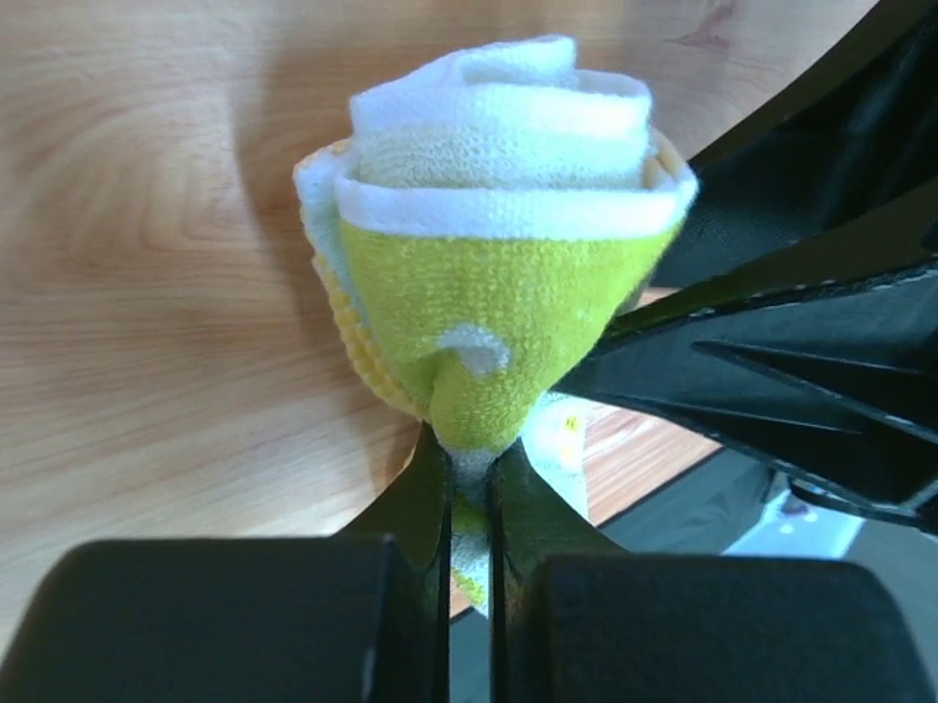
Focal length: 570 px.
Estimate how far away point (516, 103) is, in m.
0.084
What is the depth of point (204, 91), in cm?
9.3
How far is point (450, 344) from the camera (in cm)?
9.8
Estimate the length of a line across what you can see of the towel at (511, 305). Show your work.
Real span ≈ 6.7 cm
Endpoints: (363, 378), (681, 224)
Span in the image = √((681 - 363)² + (378 - 224)²) = 353 px
